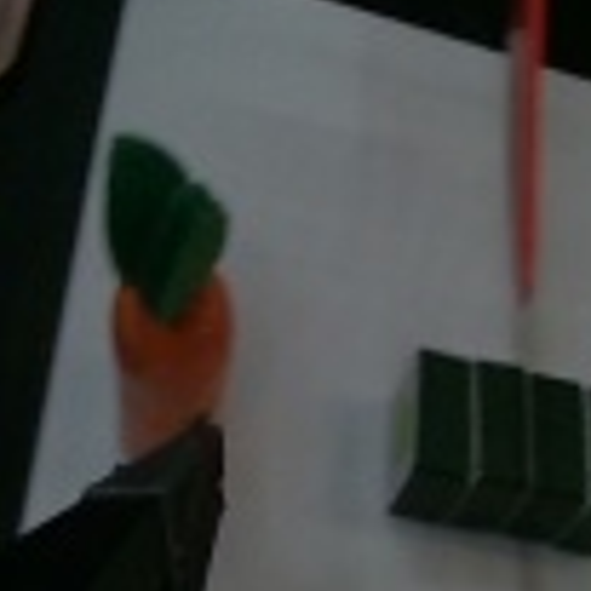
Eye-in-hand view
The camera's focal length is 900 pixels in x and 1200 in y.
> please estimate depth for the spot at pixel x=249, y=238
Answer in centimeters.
38.2
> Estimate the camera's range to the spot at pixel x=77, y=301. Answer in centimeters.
35.7
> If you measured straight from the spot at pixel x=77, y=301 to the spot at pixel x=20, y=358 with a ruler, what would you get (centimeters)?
2.7
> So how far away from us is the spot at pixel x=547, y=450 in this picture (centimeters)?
32.6
